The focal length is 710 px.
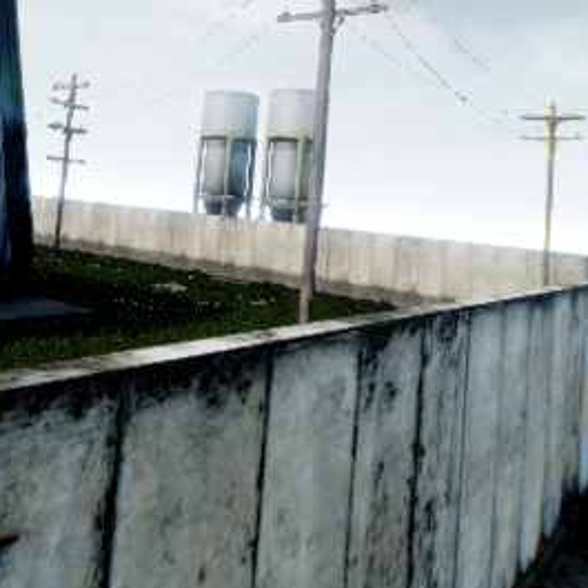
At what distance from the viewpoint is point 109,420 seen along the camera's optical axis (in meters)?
3.09

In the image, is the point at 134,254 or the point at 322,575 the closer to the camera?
the point at 322,575

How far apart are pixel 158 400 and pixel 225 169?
160 ft

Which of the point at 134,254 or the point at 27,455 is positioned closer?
the point at 27,455

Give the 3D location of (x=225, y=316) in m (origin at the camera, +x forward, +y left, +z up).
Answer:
(28.40, 2.84, -0.69)

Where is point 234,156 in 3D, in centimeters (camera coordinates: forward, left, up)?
(5107, 445, 1012)

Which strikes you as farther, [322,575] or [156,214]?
[156,214]

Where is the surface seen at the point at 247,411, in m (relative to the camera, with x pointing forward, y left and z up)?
(4.07, 0.29, -0.60)

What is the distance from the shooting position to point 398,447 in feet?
20.0

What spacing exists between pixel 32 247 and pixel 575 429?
17676mm

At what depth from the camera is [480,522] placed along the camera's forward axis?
27.4 feet

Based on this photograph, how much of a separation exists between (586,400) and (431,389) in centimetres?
772

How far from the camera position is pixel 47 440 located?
279 centimetres

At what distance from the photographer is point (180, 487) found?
3.62 metres

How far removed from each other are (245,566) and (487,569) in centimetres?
513

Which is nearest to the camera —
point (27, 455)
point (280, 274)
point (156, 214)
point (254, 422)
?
point (27, 455)

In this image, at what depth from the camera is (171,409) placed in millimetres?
3465

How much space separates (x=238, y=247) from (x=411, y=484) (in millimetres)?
37315

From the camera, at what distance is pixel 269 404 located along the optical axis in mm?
4270

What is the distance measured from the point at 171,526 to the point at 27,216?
866 inches

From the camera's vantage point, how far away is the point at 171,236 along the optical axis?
150ft

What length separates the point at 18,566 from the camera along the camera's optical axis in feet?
9.09

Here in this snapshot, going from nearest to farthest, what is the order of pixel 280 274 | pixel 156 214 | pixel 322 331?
pixel 322 331 → pixel 280 274 → pixel 156 214
